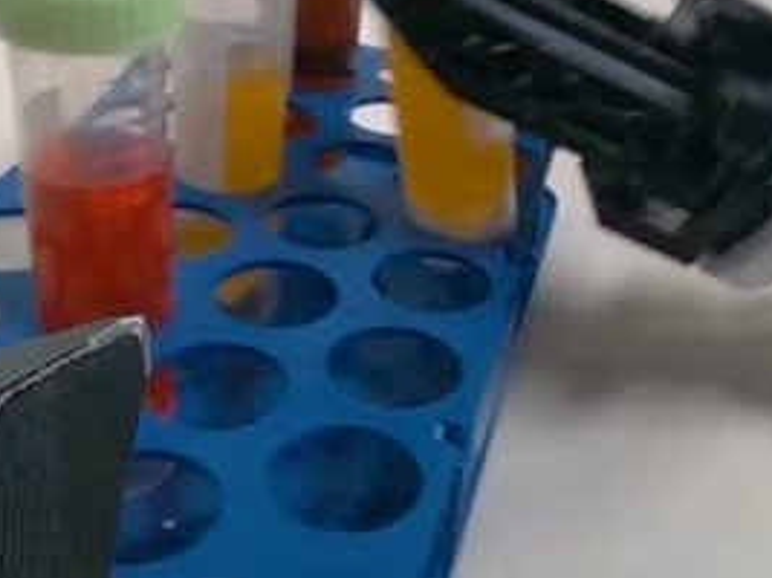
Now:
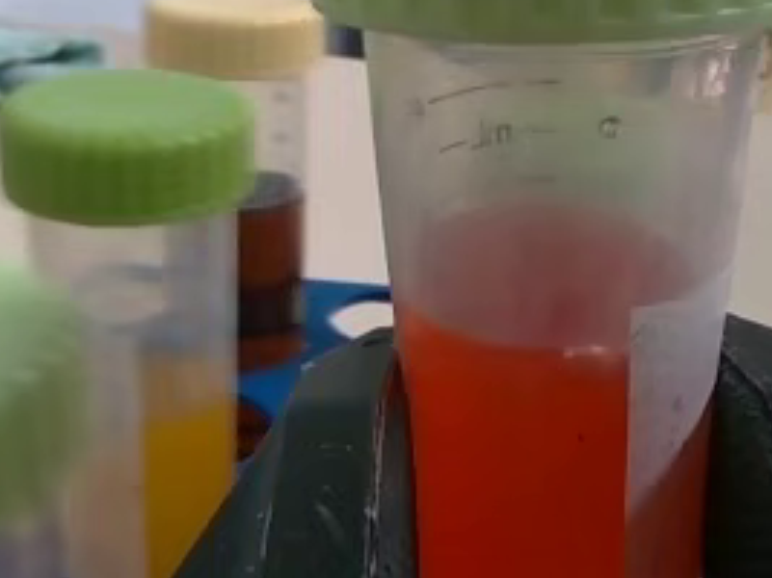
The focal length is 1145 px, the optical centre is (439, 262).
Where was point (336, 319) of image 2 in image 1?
[383, 72]
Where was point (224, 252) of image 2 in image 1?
out of view
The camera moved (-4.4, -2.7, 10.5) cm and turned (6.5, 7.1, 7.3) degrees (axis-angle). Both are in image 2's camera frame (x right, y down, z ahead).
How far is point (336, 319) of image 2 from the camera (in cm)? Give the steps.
In image 1: (383, 72)
Lens distortion: small
Corrected for the turn = (383, 72) rotated by (-6.5, -7.1, -7.3) degrees = (225, 219)
Shift in x = 225 - 336 = -111 px
Pixels from centre = 225 - 439 = -214 px
Depth = (focal length * move right - pixels from centre * move ahead) / shift = (1145 * (-4.4) - (-214) * 10.5) / (-111) = (-5038 - (-2247)) / (-111) = -2791 / (-111) = 25.1 cm
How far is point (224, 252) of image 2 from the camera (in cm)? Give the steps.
In image 1: out of view, so can't triangulate
Depth by eye: about 15.7 cm
